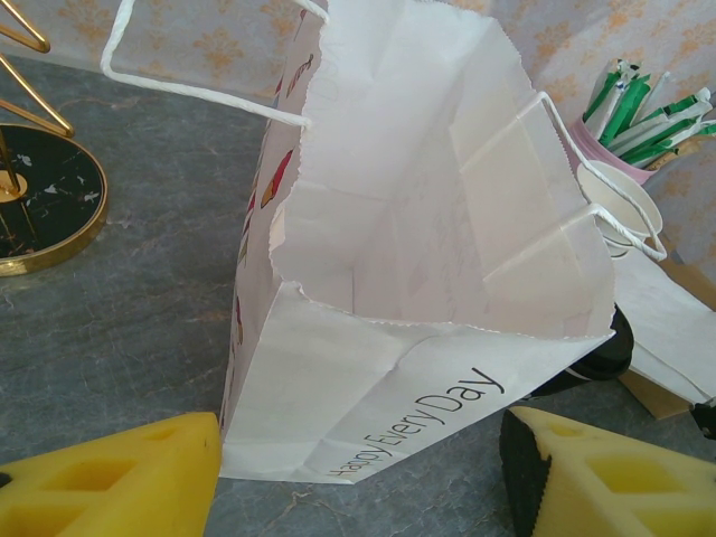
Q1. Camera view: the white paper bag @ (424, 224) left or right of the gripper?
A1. Right.

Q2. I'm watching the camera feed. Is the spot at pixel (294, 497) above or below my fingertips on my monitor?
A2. Below.

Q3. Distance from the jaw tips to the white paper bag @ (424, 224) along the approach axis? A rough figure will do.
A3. ~22 cm.

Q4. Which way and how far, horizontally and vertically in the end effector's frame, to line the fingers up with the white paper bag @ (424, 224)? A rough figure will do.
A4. Right: 4 cm, then down: 3 cm.

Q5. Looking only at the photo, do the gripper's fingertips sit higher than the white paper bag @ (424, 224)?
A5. No.

